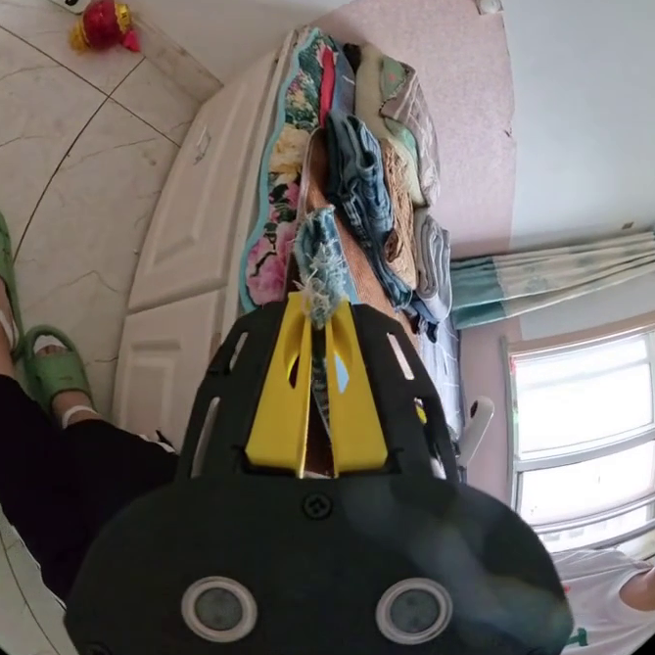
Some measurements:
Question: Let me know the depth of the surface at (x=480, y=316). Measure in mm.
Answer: 3341 millimetres

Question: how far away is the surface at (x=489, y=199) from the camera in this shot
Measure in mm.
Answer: 2166 millimetres

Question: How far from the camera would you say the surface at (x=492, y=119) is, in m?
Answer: 1.316 metres

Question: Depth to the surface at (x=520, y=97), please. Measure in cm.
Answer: 107.7 centimetres

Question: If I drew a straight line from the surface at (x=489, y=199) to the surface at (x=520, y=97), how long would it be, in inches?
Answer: 45.4 inches

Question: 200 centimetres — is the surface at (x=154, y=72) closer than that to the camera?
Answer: Yep

